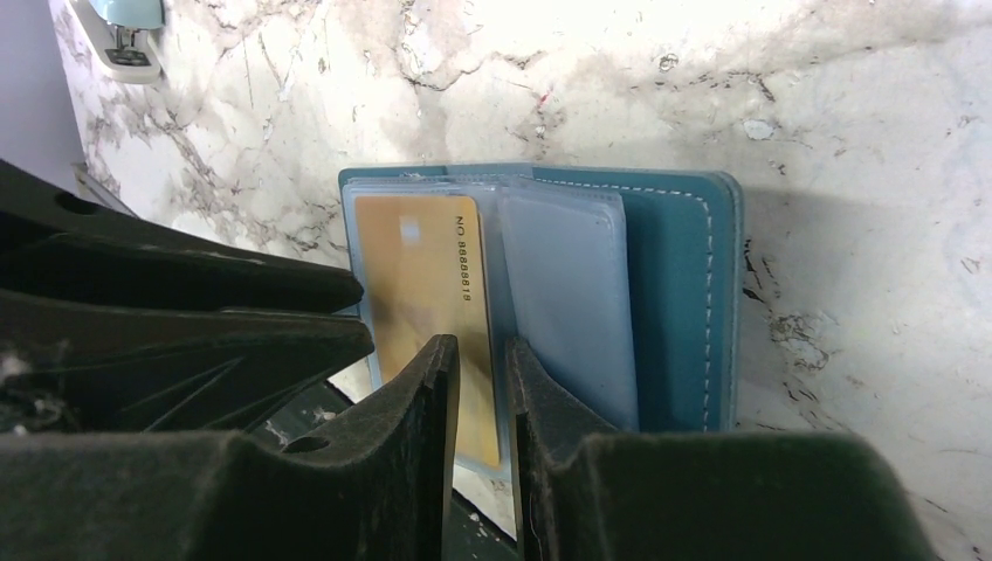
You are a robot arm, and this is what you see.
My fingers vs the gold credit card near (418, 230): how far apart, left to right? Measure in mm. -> left: 20 millimeters
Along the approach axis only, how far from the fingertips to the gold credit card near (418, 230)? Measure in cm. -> ~3.1 centimeters
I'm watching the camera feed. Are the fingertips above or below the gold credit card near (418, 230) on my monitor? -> below
